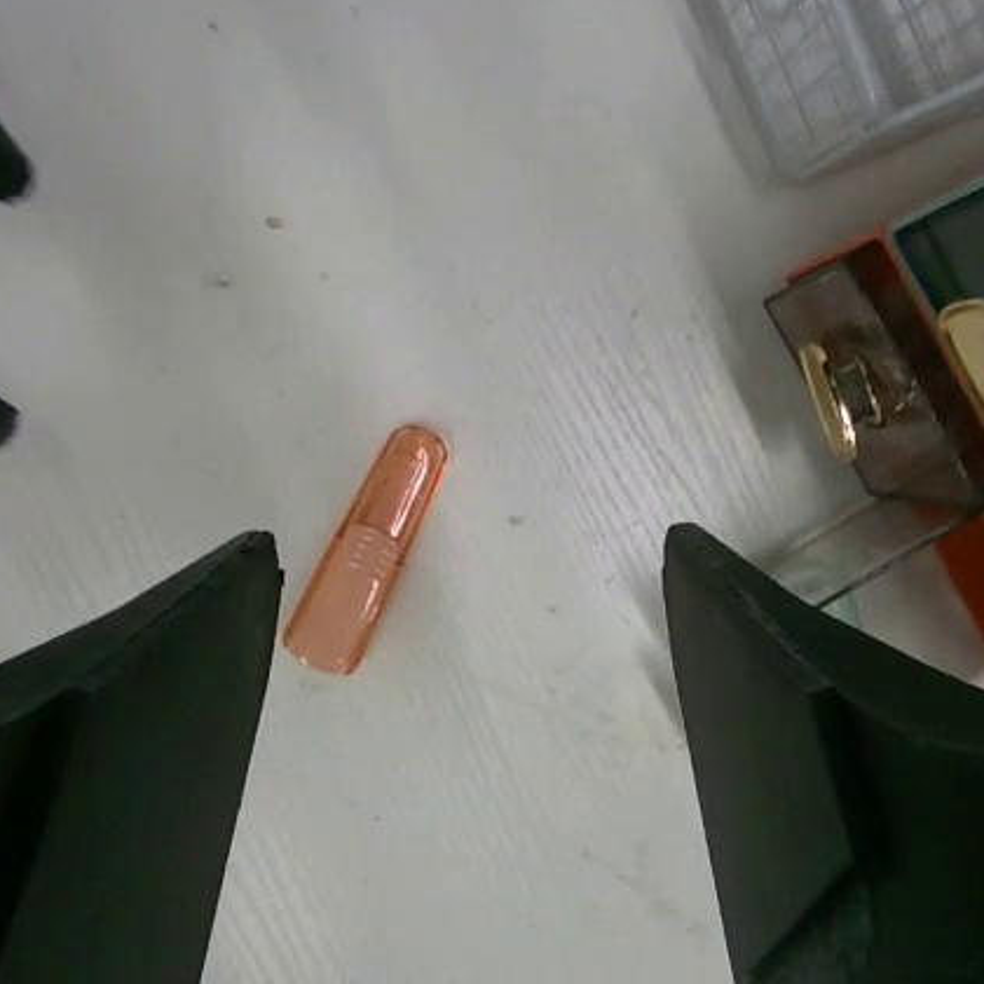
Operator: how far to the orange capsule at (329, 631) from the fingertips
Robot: That's about 164 mm.
